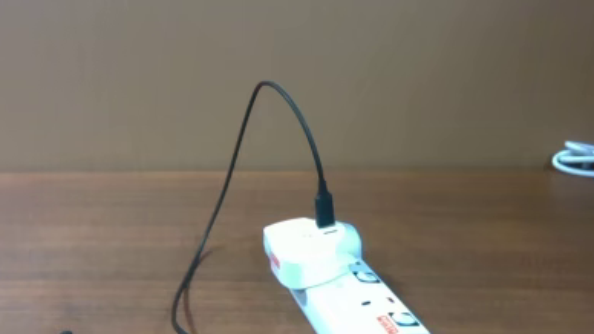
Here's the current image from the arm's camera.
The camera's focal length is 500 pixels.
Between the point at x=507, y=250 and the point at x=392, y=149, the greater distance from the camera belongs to the point at x=392, y=149.
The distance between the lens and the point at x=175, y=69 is 61 cm.
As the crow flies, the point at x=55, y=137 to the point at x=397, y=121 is 44 cm.
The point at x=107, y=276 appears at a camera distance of 44 cm.
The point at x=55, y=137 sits 65 cm from the camera.
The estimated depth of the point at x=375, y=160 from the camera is 65 cm.
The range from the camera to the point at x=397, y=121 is 63 cm.
